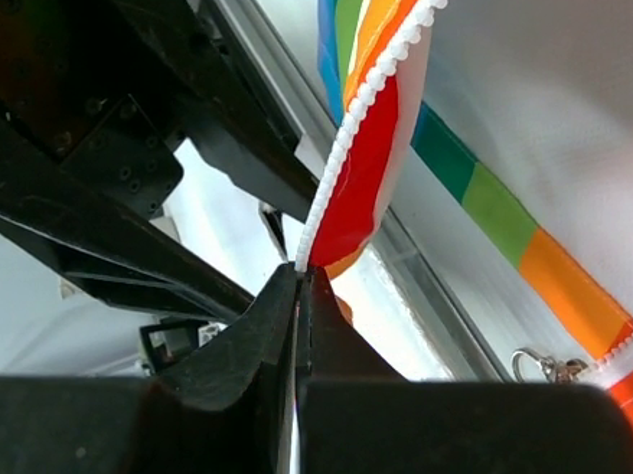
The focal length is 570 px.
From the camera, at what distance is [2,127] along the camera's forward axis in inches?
5.70

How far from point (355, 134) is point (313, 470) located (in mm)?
93

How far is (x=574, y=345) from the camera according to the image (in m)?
0.185

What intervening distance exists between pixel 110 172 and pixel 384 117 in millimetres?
112

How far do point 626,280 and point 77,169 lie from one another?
0.561ft

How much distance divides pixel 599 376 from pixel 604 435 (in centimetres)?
16.1

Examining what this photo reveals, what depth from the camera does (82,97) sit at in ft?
0.577

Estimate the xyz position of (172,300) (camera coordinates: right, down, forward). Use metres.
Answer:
(-0.047, 0.020, 0.185)

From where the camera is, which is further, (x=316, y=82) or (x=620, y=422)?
(x=316, y=82)

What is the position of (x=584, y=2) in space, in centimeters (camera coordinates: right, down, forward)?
(7.0, -6.1, 14.2)

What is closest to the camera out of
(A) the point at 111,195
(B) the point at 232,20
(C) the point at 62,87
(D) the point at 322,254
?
(D) the point at 322,254

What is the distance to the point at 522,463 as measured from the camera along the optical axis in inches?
1.23

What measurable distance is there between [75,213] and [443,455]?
0.474 feet

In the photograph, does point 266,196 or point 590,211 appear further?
point 266,196

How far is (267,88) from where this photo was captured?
0.361 meters

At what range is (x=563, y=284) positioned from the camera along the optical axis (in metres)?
0.179

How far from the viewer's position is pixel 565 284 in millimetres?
177

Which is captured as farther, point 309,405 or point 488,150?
point 488,150

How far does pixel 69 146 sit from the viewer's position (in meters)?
0.179

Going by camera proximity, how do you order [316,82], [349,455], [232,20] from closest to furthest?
[349,455] → [316,82] → [232,20]

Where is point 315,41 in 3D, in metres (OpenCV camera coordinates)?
(-0.001, -0.103, 0.292)

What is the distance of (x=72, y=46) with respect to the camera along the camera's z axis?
16.6 cm

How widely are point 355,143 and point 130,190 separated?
116 mm
